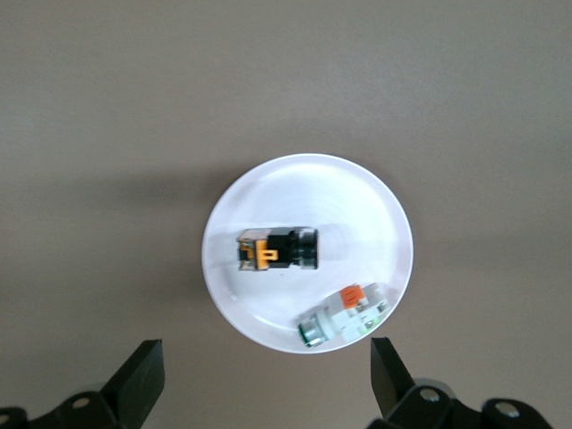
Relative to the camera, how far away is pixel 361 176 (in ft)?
0.994

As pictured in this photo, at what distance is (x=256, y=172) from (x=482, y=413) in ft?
0.772

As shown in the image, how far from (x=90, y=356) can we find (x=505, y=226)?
417 millimetres

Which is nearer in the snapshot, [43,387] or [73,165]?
[73,165]

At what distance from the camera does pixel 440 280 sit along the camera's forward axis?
33.1 cm

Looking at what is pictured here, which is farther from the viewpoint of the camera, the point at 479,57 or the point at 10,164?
the point at 10,164

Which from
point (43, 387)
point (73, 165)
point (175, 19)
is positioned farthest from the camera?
point (43, 387)

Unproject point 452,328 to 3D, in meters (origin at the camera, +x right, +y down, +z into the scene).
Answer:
(0.163, 0.112, 0.340)

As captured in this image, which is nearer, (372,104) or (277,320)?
(372,104)

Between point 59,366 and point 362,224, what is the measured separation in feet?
1.084

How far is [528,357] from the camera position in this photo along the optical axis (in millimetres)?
346

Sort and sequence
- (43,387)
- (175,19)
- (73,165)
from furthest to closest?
1. (43,387)
2. (73,165)
3. (175,19)

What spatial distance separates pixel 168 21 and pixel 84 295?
0.848 feet

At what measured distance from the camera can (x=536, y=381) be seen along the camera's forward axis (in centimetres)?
35.2

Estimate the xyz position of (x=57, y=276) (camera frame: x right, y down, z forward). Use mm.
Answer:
(-215, 59, 332)

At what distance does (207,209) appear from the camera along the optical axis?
0.319 m

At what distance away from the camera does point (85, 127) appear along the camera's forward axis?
0.996ft

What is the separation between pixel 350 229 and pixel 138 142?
201mm

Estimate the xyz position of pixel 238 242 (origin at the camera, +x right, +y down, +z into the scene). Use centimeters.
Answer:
(-3.9, 2.3, 29.3)

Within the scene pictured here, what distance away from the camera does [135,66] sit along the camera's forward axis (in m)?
0.293

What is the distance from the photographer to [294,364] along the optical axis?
34.9cm

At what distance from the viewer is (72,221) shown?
0.321 metres

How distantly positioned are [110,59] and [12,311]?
25.6 cm
